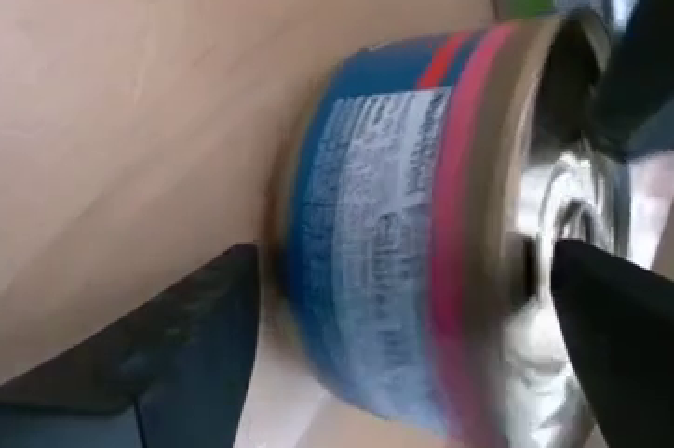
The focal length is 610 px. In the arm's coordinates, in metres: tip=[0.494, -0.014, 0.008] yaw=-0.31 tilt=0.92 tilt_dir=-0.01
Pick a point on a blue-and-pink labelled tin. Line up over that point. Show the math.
Blue-and-pink labelled tin: pixel (445, 238)
Spot straight below the gripper: (398, 279)
Offset right in the picture ≈ -0.005 m, after correcting for the viewing angle (in raw pixels, the point is right of the landing spot)
Offset up in the picture ≈ 0.010 m
Picture right, in the arm's axes = (cos(yaw), sin(yaw)) = (cos(-0.31), sin(-0.31)) = (0.952, -0.305)
Picture up, in the arm's axes = (-sin(yaw), cos(yaw)) = (0.305, 0.952)
Move = offset right * picture right + offset up * picture up = -0.005 * (0.952, -0.305) + 0.010 * (0.305, 0.952) = (-0.002, 0.011) m
Target = tip + move = (0.494, -0.014) + (-0.002, 0.011) = (0.492, -0.003) m
Length of the move = sqrt((-0.002)^2 + 0.011^2) = 0.011 m
Lined up already (within 0.02 m)? 0.011 < 0.02, so yes
